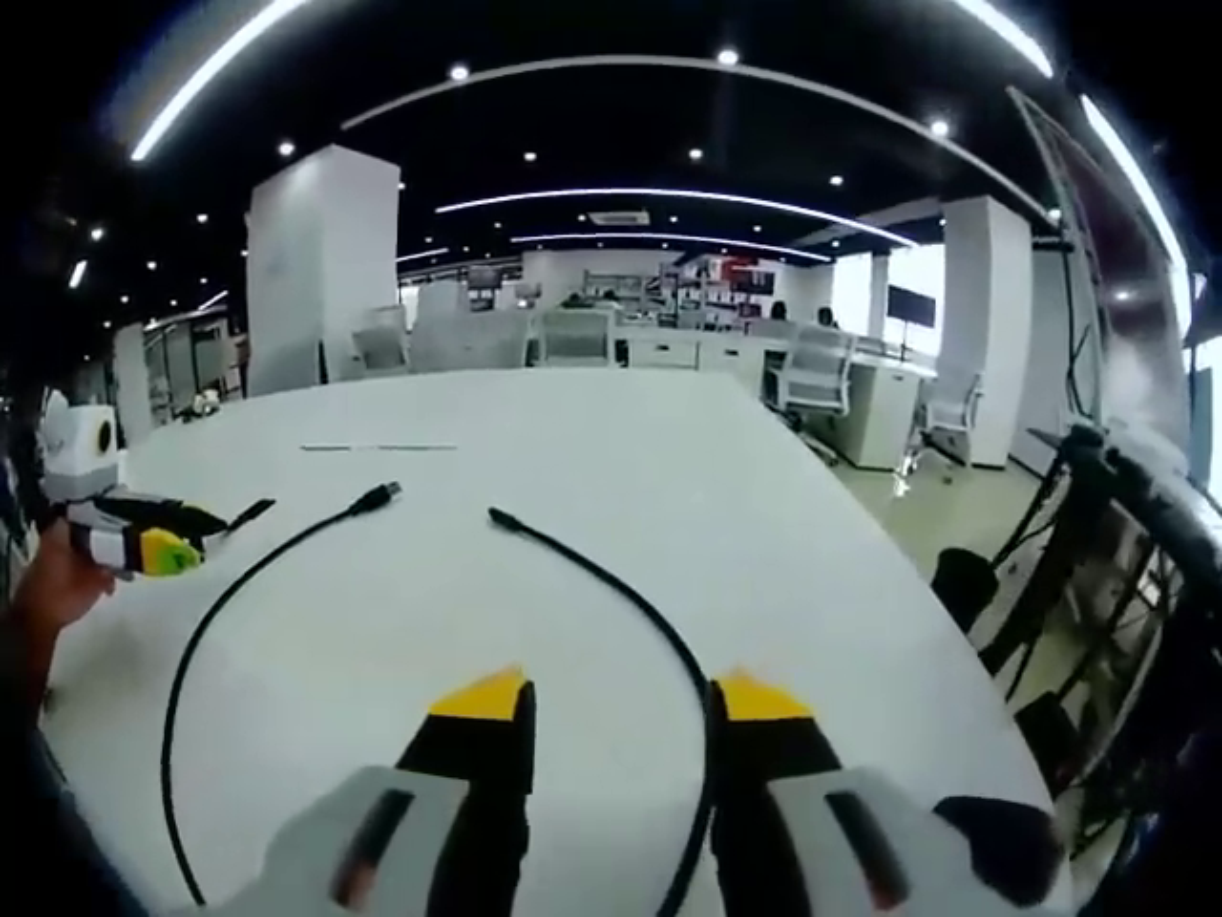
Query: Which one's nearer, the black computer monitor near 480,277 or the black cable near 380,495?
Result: the black cable
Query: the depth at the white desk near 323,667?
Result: about 0.162 m
